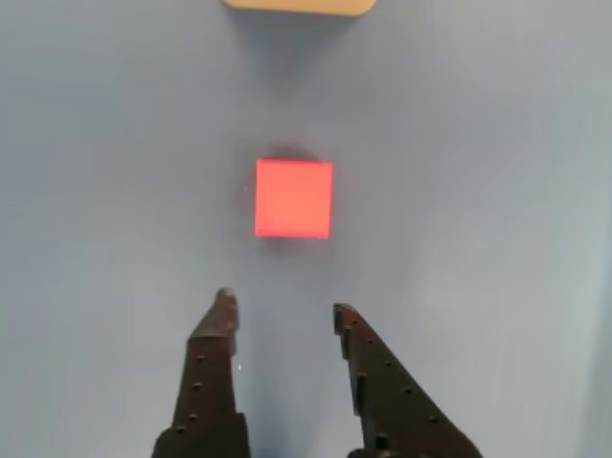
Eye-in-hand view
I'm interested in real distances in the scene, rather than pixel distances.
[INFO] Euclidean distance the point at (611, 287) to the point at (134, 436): 27 centimeters.
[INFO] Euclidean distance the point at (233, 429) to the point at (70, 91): 19 centimeters.
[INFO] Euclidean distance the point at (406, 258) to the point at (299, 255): 6 centimeters.
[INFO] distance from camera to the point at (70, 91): 20 centimeters.
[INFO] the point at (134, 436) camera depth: 21 centimeters.
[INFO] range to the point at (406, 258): 21 centimeters.
